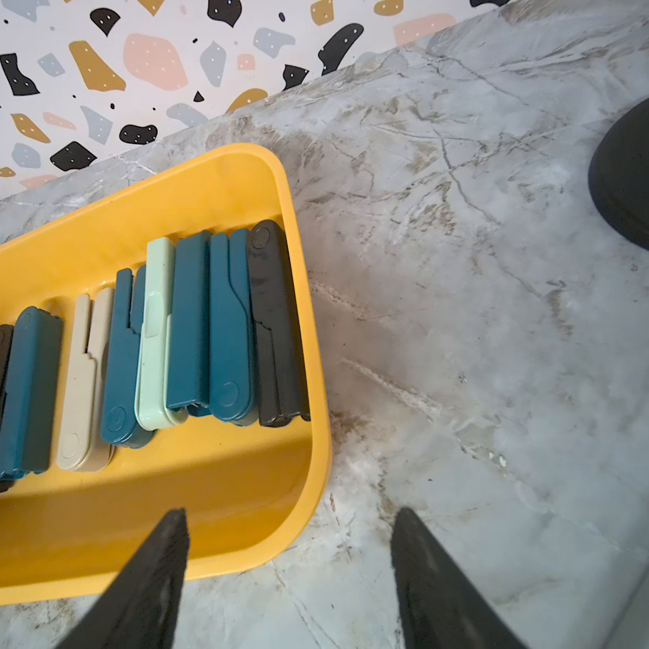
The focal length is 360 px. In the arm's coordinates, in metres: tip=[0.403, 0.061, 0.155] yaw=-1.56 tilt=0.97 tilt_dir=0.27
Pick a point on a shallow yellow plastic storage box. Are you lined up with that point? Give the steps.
Shallow yellow plastic storage box: at (40, 542)
Where the gripper would land, going straight down: (375, 521)
Error right in the picture ≈ -0.257 m
Error up in the picture ≈ -0.016 m
Picture right, in the arm's axes = (cos(yaw), sin(yaw)) = (cos(-1.56), sin(-1.56)) = (0.011, -1.000)
Picture up, in the arm's axes = (-sin(yaw), cos(yaw)) = (1.000, 0.011)
Move = error right × picture right + error up × picture up = -0.257 × (0.011, -1.000) + (-0.016) × (1.000, 0.011) = (-0.019, 0.257) m
Goal = tip + move = (0.403, 0.061) + (-0.019, 0.257) = (0.384, 0.318) m
Length of the move = √((-0.019)² + 0.257²) = 0.258 m
Lined up (within 0.02 m)? 0.258 ≥ 0.02, so no
